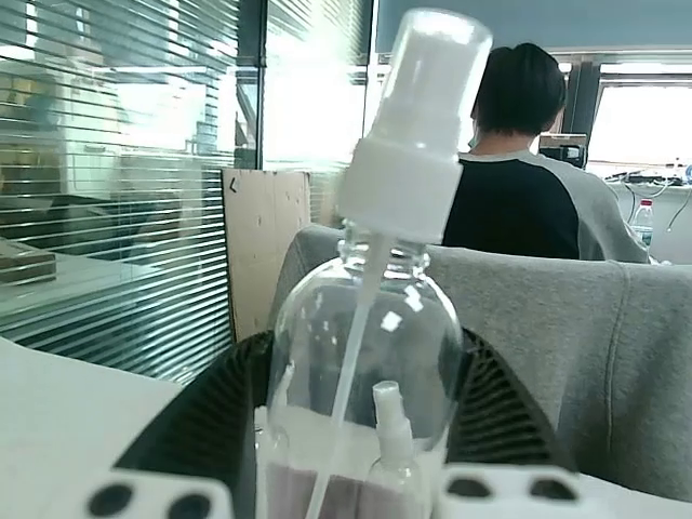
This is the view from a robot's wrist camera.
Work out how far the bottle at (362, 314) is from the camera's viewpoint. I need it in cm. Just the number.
11.1

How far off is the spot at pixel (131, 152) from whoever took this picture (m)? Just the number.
1.167

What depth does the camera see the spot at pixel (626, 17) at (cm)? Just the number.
208.1

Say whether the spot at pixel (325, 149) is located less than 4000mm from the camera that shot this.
yes

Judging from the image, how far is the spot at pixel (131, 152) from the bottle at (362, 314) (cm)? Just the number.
121.5

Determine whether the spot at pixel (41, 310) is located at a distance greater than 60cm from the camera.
yes

